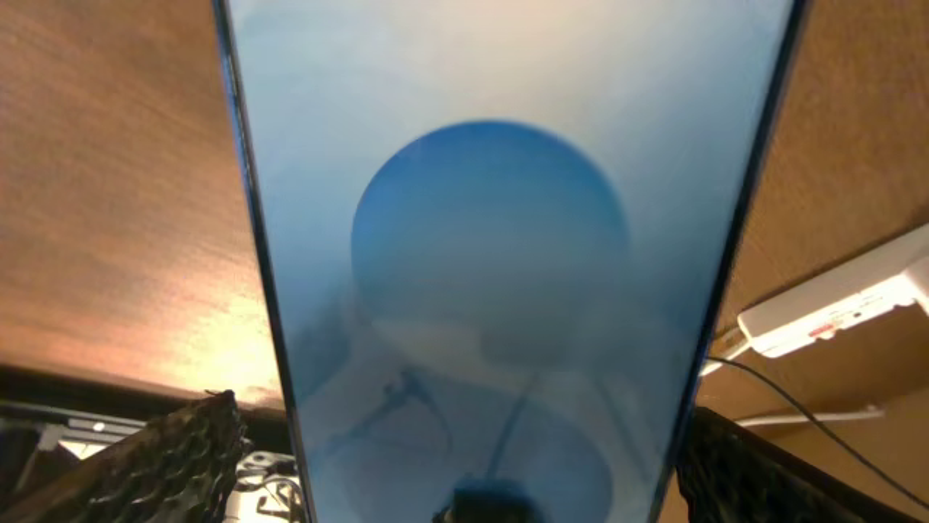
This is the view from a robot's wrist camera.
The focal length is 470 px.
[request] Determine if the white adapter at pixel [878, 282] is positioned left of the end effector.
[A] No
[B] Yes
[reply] A
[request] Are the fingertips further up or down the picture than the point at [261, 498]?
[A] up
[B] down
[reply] A
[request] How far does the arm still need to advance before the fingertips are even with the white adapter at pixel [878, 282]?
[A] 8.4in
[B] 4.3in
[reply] A
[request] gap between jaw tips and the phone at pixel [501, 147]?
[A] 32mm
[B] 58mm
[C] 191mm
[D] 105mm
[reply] B
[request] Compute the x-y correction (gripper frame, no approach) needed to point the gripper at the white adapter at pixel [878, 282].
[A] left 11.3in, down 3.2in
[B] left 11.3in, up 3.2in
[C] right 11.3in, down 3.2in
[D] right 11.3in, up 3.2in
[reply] C
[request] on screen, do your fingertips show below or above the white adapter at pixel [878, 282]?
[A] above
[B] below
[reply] B
